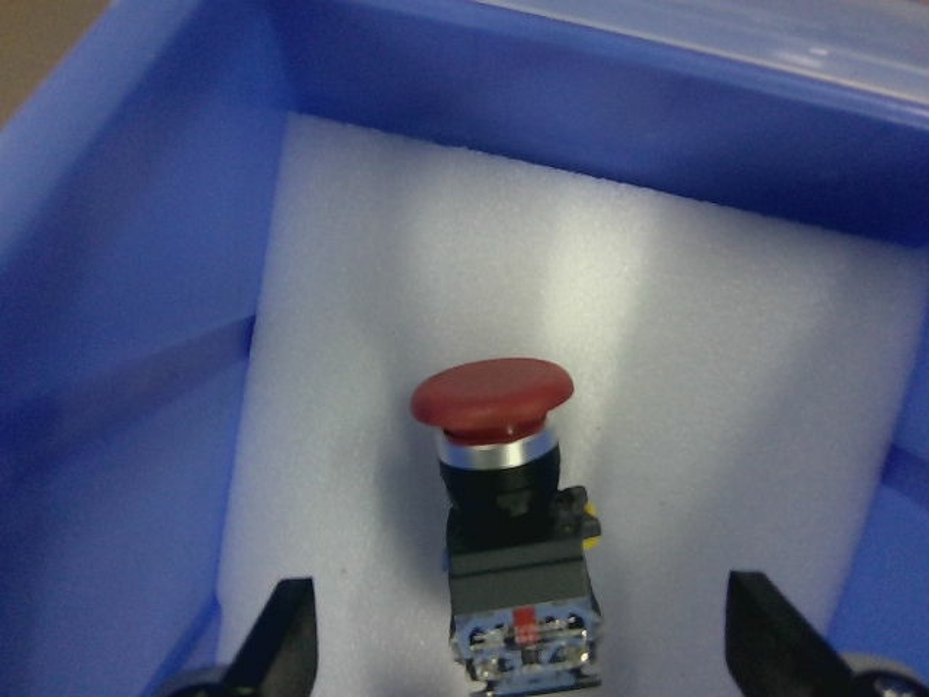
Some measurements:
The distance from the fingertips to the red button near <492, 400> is 5 centimetres.
